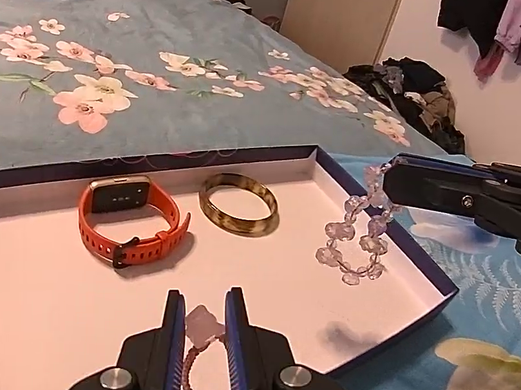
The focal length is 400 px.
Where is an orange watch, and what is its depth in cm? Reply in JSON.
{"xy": [117, 194], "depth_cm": 26.1}
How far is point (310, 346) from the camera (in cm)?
21.7
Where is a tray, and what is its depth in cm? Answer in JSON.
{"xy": [45, 313], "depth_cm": 19.7}
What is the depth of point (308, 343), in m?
0.219
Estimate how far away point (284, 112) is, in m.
0.681
